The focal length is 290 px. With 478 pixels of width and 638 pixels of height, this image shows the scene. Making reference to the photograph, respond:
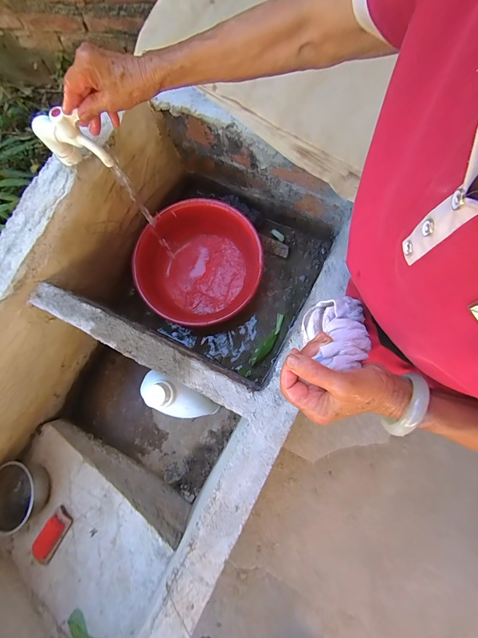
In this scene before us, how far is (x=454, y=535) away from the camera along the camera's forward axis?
1220 mm

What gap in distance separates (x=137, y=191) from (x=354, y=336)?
62.9cm

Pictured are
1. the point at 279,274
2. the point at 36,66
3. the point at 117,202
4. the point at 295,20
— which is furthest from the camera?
the point at 36,66

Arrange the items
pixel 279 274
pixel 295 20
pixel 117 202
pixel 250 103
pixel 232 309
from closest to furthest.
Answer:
pixel 295 20, pixel 250 103, pixel 117 202, pixel 232 309, pixel 279 274

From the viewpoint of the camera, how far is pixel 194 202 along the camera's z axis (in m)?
0.79

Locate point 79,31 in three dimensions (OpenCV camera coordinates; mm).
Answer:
(-541, -973, 969)

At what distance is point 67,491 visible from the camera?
685 mm

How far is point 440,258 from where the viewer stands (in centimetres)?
20.8

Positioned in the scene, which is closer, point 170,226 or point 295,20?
point 295,20

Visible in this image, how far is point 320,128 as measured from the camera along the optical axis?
54.7 cm

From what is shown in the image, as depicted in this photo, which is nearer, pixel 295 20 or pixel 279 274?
pixel 295 20

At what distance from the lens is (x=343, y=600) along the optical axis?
41.92 inches

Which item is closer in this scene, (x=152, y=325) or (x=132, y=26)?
(x=152, y=325)

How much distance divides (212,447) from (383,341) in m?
0.59

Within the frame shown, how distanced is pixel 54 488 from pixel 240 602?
3.263ft

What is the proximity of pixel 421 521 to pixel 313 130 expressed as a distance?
152.0 centimetres

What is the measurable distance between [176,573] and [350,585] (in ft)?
3.21

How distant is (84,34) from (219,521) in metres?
1.49

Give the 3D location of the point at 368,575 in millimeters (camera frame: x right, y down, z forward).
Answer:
(486, 960, 1073)

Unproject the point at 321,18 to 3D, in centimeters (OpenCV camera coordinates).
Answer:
(8.9, -32.5, 30.9)

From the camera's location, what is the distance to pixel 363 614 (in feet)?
3.34

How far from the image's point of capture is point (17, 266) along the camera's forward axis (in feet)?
1.70

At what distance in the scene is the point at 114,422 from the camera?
84.5cm
